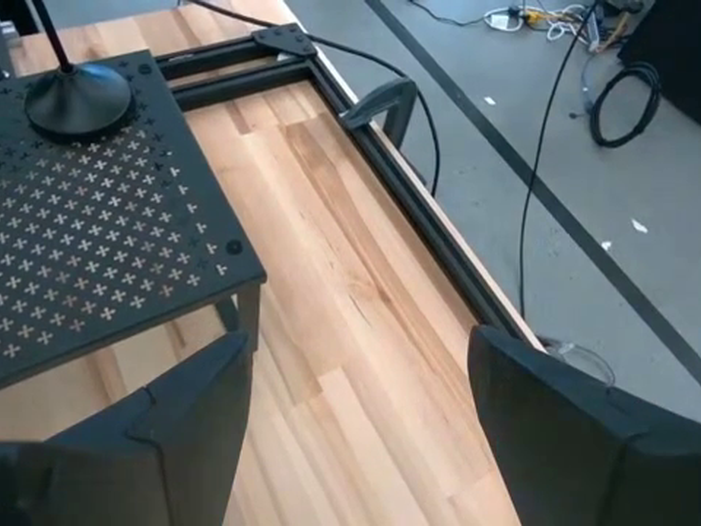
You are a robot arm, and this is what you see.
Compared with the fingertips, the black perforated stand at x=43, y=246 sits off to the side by 169 mm to the left.
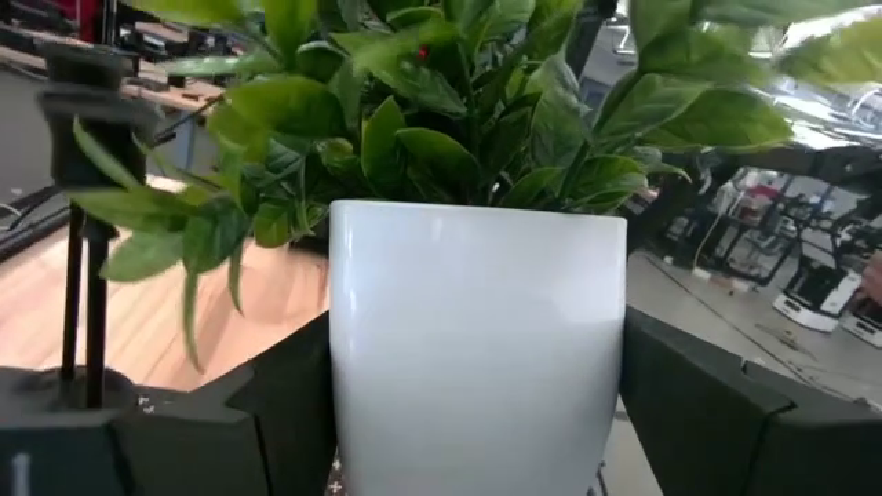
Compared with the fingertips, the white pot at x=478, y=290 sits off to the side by 4 mm to the left.
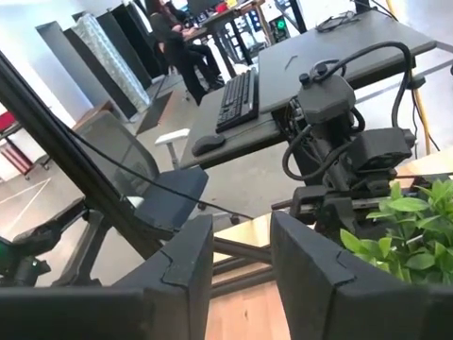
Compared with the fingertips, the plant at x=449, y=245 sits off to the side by 175 mm to the right.
